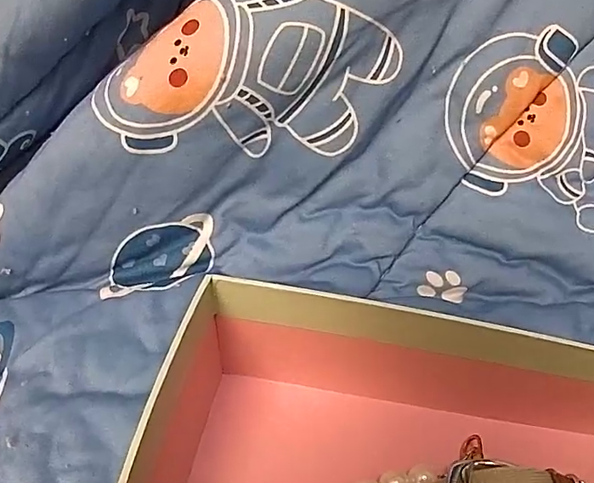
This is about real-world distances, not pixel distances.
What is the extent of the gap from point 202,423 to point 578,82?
20.9 cm

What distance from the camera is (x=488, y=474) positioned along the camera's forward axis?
83 mm

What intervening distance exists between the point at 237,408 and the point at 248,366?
0.049 ft

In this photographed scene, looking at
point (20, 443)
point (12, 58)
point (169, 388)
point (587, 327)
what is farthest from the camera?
point (587, 327)

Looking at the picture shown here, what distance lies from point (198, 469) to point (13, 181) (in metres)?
0.141

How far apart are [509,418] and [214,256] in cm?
13.5

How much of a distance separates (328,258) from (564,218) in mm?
109

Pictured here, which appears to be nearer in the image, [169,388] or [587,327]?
[169,388]

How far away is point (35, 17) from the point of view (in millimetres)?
177

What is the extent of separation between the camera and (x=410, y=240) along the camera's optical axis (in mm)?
224

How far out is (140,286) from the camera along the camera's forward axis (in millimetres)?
209

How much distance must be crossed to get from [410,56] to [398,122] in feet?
0.096

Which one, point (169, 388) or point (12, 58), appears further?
point (12, 58)

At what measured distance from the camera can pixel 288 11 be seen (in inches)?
6.98

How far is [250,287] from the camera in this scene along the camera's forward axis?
5.96 inches

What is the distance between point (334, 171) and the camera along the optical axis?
217mm

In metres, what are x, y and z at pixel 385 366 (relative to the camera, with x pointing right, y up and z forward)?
(0.028, -0.040, 0.162)

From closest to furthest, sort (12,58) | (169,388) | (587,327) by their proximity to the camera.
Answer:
(169,388), (12,58), (587,327)

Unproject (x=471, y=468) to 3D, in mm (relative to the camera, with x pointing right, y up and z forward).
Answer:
(32, -42, 86)

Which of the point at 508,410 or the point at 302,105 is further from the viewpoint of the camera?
the point at 302,105

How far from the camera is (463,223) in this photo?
0.718ft

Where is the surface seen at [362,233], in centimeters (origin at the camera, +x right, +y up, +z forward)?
(2.7, 0.4, 22.0)

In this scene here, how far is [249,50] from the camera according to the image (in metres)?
0.181
